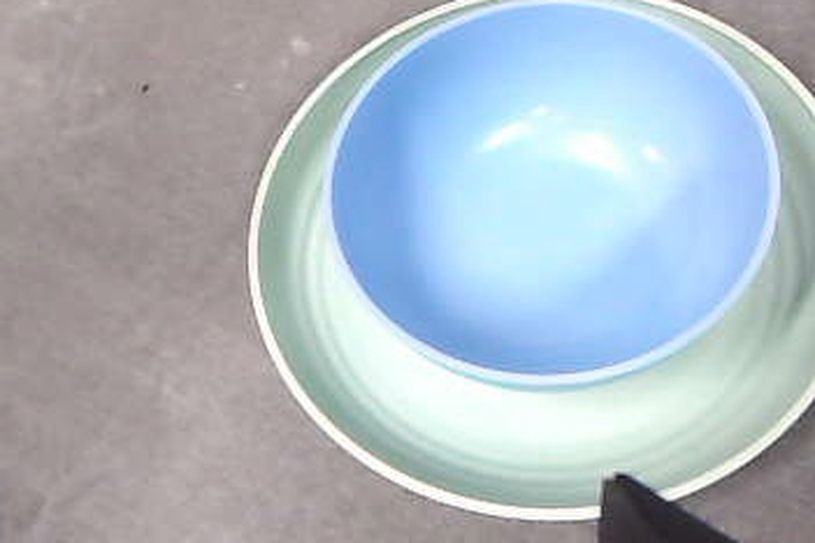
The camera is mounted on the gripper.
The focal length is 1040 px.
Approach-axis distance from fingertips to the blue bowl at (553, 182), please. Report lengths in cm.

26.7 centimeters from the fingertips.

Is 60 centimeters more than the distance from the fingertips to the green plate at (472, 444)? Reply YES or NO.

YES.

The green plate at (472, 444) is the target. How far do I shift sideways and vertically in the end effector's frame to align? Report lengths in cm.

Shift 5.8 centimeters right and 11.1 centimeters down.

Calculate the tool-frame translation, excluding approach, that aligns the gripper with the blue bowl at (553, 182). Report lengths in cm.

The gripper should go 9.4 centimeters right and 4.1 centimeters down.

